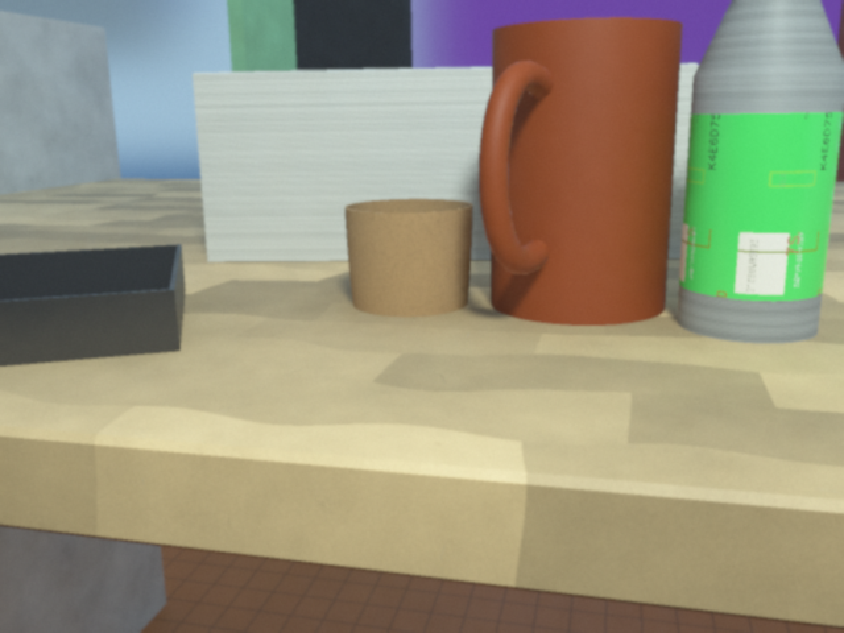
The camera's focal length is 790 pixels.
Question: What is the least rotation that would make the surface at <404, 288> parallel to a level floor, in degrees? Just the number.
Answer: 86

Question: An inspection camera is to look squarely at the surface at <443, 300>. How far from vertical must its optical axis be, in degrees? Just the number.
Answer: 85

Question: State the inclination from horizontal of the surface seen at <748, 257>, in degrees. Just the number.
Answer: 90

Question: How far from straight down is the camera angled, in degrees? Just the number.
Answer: 76

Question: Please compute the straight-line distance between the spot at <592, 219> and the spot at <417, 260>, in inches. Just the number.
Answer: 2.7

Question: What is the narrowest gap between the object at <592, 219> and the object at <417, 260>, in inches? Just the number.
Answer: 0.3

